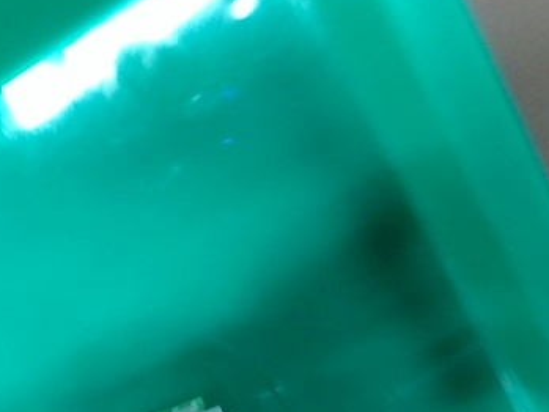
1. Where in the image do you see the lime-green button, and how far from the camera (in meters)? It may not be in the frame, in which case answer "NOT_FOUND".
NOT_FOUND
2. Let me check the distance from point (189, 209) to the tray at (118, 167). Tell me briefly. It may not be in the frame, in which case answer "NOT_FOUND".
Approximately 0.022 m.
